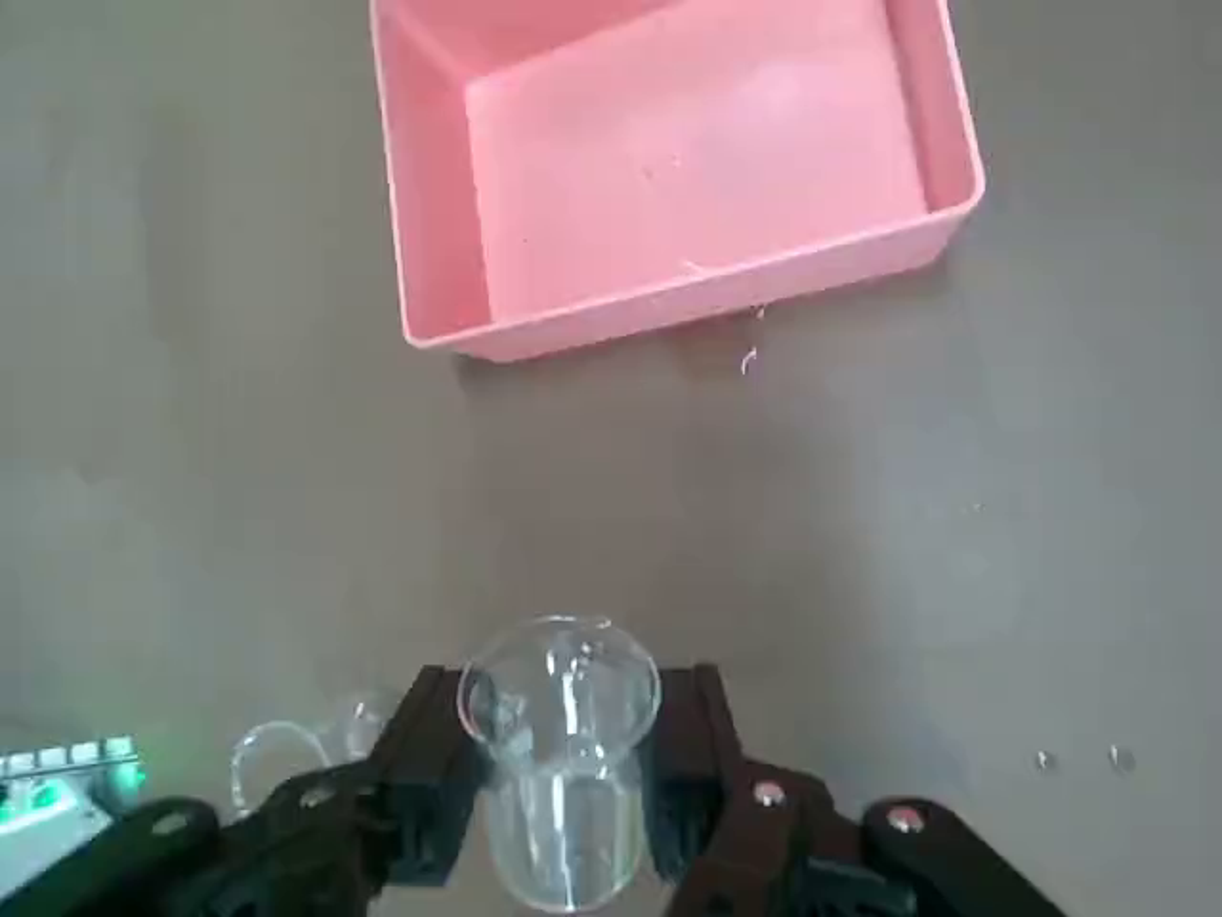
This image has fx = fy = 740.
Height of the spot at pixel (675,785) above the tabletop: 36.3 cm
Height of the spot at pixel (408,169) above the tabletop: 8.8 cm
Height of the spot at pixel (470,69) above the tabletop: 1.9 cm
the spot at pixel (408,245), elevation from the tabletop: 9.8 cm
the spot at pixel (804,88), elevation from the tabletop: 0.0 cm
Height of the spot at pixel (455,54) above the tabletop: 3.6 cm
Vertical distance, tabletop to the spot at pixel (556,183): 0.0 cm
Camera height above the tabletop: 47.2 cm
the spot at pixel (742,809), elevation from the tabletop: 37.1 cm
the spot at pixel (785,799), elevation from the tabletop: 36.7 cm
